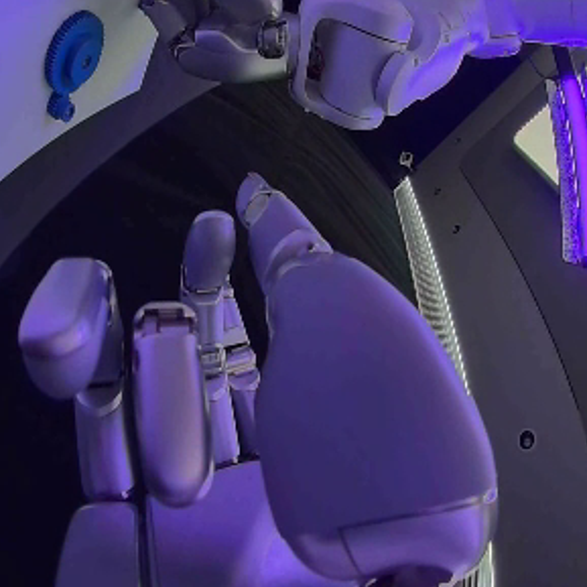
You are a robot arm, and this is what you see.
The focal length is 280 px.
Range to pixel (173,78) (cm)? 40 centimeters.
Need to know if pixel (527,291) is further from the camera than pixel (445,281). No.
From the viewpoint of this shot, is pixel (449,328) under 300 centimeters away? Yes.
Find the real distance, not the image one, between pixel (455,175) and pixel (449,328). Use cm. 124 centimeters.
